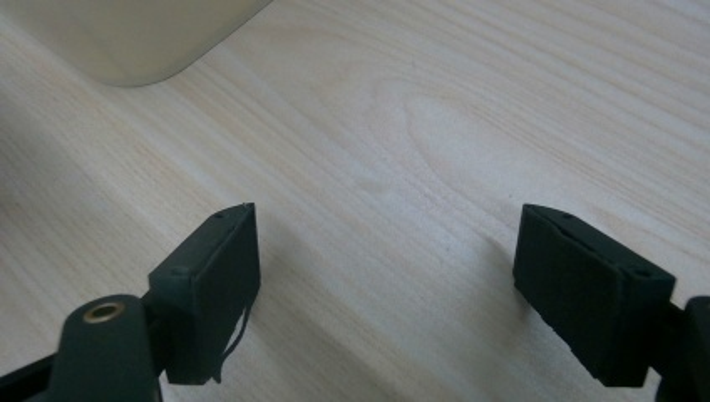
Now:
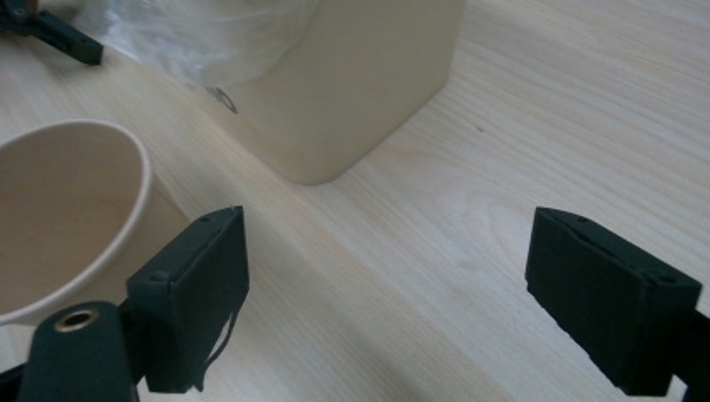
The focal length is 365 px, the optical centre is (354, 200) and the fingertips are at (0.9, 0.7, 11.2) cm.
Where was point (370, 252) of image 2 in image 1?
[223, 178]
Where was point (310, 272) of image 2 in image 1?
[125, 216]
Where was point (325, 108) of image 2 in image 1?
out of view
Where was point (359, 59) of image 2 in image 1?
out of view
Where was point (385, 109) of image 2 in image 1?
out of view
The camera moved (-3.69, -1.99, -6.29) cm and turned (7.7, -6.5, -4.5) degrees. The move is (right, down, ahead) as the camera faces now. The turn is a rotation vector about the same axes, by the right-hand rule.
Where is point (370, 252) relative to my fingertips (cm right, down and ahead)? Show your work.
In image 1: (223, 178)
Lens distortion: small
Without the rotation = (223, 178) rotated by (-7.7, 6.5, 4.5) degrees = (268, 219)
Parallax in x = 268 - 370 = -102 px
Pixels from centre = 268 - 354 = -86 px
Depth = (focal length * move right - pixels from centre * move ahead) / parallax = (365 * (-3.69) - (-86) * (-6.29)) / (-102) = (-1346.85 - 540.94) / (-102) = -1887.79 / (-102) = 18.5 cm
Right of the camera = (x - centre x) * depth / focal length = (370 - 354) * 18.5 / 365 = 0.8 cm
Down from the camera = (y - centre y) * depth / focal length = (252 - 200) * 18.5 / 365 = 2.6 cm
Offset = (right, down, depth) - fingertips = (0.8, 2.6, 18.5) - (0.9, 0.7, 11.2) = (-0.1, 1.9, 7.3) cm
Between the fingers? no
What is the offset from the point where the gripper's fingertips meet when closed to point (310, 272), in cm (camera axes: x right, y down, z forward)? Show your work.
In image 1: (125, 216)
Lens distortion: small
Without the rotation = (125, 216) rotated by (-7.7, 6.5, 4.5) degrees = (175, 248)
Parallax in x = 175 - 310 = -135 px
Pixels from centre = 175 - 354 = -179 px
Depth = (focal length * move right - pixels from centre * move ahead) / parallax = (365 * (-3.69) - (-179) * (-6.29)) / (-135) = (-1346.85 - 1125.91) / (-135) = -2472.76 / (-135) = 18.3 cm
Right of the camera = (x - centre x) * depth / focal length = (310 - 354) * 18.3 / 365 = -2.2 cm
Down from the camera = (y - centre y) * depth / focal length = (272 - 200) * 18.3 / 365 = 3.6 cm
Offset = (right, down, depth) - fingertips = (-2.2, 3.6, 18.3) - (0.9, 0.7, 11.2) = (-3.1, 2.9, 7.1) cm
Between the fingers? no
